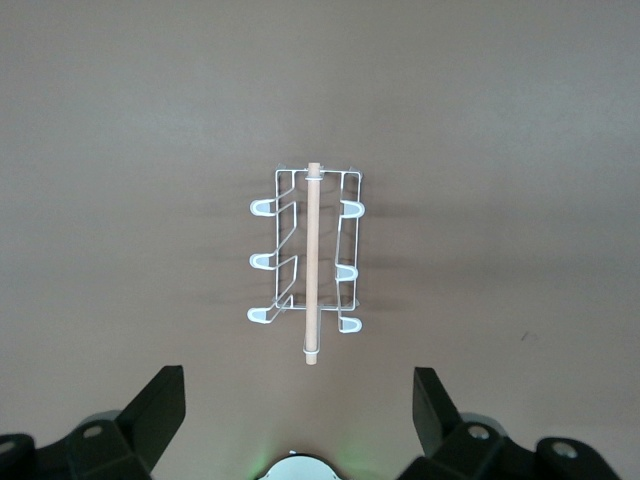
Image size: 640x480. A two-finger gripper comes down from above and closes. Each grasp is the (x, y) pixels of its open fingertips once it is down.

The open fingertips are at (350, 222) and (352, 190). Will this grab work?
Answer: Yes

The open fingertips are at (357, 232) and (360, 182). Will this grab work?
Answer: Yes

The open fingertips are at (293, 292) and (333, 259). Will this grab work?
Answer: Yes

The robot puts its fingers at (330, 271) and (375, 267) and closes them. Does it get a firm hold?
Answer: No

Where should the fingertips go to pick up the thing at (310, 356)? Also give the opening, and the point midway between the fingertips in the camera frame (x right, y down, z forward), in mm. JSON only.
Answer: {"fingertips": [[300, 263], [326, 263]], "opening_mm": 34, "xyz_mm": [-12, 24, 495]}

